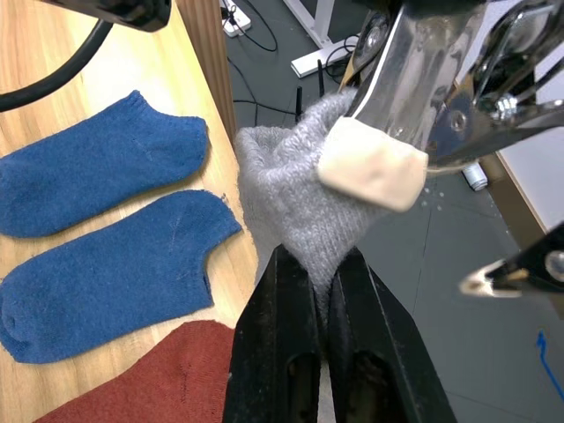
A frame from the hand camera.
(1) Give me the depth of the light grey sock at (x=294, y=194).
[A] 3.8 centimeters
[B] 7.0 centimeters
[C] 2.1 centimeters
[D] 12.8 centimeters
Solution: [B] 7.0 centimeters
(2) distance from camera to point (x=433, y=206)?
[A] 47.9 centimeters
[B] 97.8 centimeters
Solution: [B] 97.8 centimeters
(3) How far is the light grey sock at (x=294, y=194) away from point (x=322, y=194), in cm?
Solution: 0.6 centimeters
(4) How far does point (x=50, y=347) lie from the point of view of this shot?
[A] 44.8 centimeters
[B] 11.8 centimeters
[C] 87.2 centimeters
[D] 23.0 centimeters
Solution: [D] 23.0 centimeters
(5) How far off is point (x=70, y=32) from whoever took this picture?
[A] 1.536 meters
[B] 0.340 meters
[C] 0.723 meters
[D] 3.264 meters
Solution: [B] 0.340 meters
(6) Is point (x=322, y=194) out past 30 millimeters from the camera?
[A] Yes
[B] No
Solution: [A] Yes
